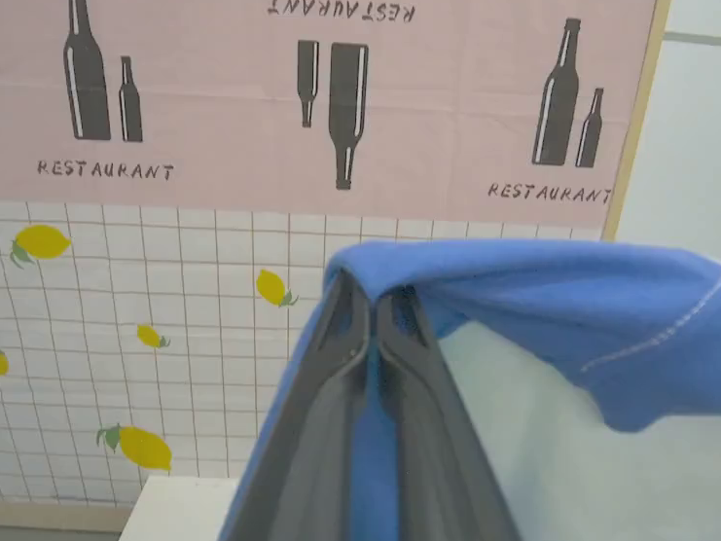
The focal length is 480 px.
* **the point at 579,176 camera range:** 64.9 cm.
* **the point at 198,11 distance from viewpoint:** 53.9 cm.
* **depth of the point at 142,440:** 77.3 cm.
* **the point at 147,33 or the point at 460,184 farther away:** The point at 460,184.
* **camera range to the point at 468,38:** 57.3 cm.
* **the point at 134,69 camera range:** 55.9 cm.
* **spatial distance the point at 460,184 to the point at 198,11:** 39.1 cm.
